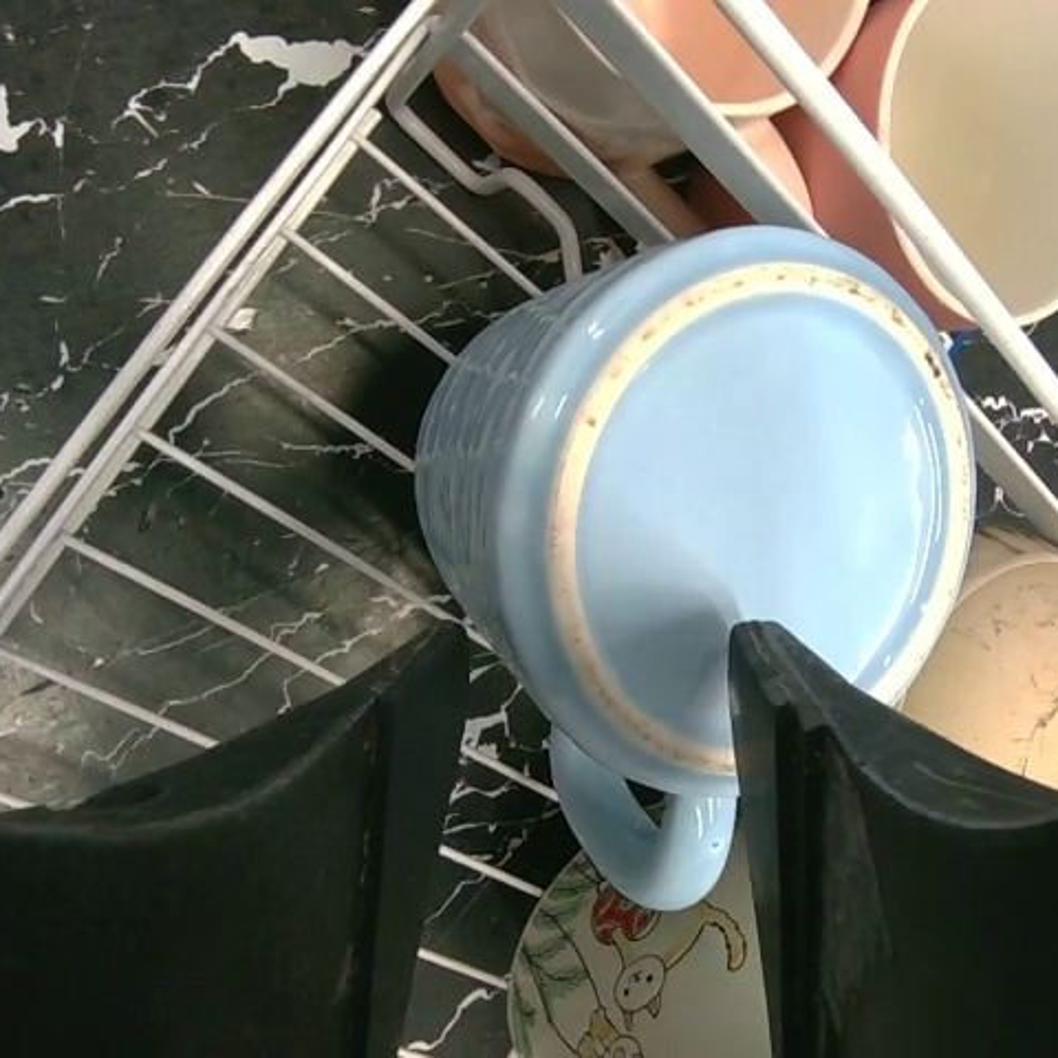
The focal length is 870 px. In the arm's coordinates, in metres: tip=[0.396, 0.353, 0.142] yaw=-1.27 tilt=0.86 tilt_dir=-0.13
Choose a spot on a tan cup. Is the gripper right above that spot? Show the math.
Tan cup: pixel (1039, 682)
Spot straight below the gripper: (600, 634)
Offset right in the image ~ 0.101 m
Offset up in the image ~ -0.019 m
Image right, in the arm's axes = (cos(yaw), sin(yaw)) = (cos(-1.27), sin(-1.27)) = (0.296, -0.955)
Image up, in the arm's axes = (-sin(yaw), cos(yaw)) = (0.955, 0.296)
Move = offset right * image right + offset up * image up = 0.101 * (0.296, -0.955) + (-0.019) * (0.955, 0.296) = (0.012, -0.102) m
New position = tip + move = (0.396, 0.353) + (0.012, -0.102) = (0.408, 0.251) m
Length of the move = sqrt(0.012**2 + (-0.102)**2) = 0.103 m
Lined up (within 0.02 m)? 0.103 >= 0.02, so no
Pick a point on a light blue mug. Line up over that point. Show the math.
Light blue mug: pixel (713, 435)
Spot straight below the gripper: (600, 634)
Offset right in the image ~ 0.016 m
Offset up in the image ~ 0.034 m
Image right, in the arm's axes = (cos(yaw), sin(yaw)) = (cos(-1.27), sin(-1.27)) = (0.296, -0.955)
Image up, in the arm's axes = (-sin(yaw), cos(yaw)) = (0.955, 0.296)
Move = offset right * image right + offset up * image up = 0.016 * (0.296, -0.955) + 0.034 * (0.955, 0.296) = (0.037, -0.005) m
New position = tip + move = (0.396, 0.353) + (0.037, -0.005) = (0.433, 0.348) m
Length of the move = sqrt(0.037**2 + (-0.005)**2) = 0.037 m
Lined up before moving (within 0.02 m)? 0.037 >= 0.02, so no
